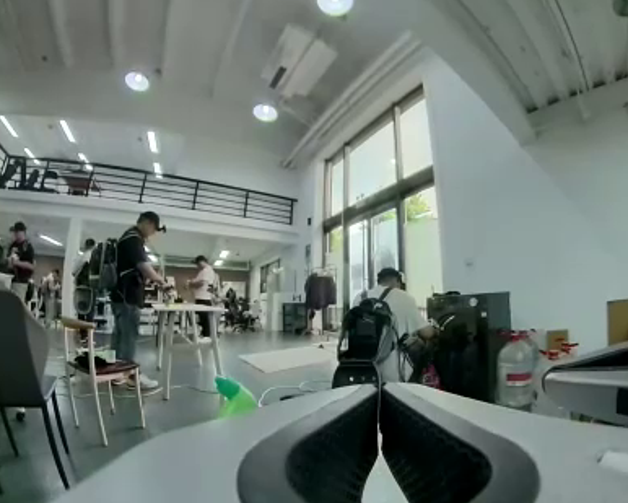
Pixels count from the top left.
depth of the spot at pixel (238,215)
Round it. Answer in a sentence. In this image, the depth of the spot at pixel (238,215) is roughly 6.1 m.
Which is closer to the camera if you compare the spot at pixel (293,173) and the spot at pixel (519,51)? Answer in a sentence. Depth-wise, of the spot at pixel (293,173) and the spot at pixel (519,51), the nearer is the spot at pixel (519,51).
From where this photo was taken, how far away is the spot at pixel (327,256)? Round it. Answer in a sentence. The camera is separated from the spot at pixel (327,256) by 5.6 m.
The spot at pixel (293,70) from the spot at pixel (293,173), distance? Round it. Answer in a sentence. The actual distance between the spot at pixel (293,70) and the spot at pixel (293,173) is close to 2.9 m.
